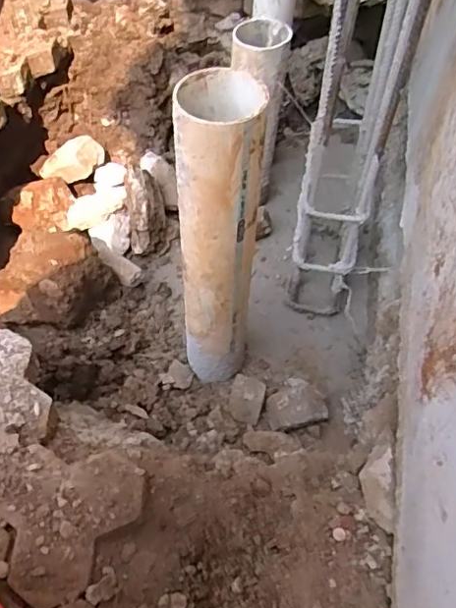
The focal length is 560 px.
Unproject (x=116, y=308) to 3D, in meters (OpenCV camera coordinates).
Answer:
(-0.243, 0.011, 1.189)

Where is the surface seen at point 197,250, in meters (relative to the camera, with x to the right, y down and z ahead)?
(-0.048, -0.078, 0.828)

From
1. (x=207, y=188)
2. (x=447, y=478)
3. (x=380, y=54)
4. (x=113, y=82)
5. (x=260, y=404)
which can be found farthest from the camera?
(x=113, y=82)

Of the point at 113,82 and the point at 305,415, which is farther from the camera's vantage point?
the point at 113,82

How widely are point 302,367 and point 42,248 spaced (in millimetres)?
563

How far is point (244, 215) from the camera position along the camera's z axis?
76.5 centimetres

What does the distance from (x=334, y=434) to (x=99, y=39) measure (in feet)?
3.520

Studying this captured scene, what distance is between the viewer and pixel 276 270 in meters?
1.288

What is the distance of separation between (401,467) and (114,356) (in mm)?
590

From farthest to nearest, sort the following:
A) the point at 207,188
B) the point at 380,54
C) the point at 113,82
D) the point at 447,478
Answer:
the point at 113,82, the point at 380,54, the point at 207,188, the point at 447,478

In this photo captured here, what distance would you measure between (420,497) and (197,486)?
0.296m

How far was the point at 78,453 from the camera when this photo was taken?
0.747 m

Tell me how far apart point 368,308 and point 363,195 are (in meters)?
0.314

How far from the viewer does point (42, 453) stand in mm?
702

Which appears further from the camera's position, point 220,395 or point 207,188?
point 220,395

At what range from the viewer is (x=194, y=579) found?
0.720 metres

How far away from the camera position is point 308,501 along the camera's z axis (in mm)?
747

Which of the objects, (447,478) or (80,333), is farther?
(80,333)

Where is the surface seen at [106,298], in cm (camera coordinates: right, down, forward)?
(-25.8, -1.2, 116.1)

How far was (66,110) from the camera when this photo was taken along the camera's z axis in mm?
1430

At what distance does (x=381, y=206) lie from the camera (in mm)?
1339

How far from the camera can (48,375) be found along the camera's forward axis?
1023 mm

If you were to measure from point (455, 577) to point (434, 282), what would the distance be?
34.7 cm
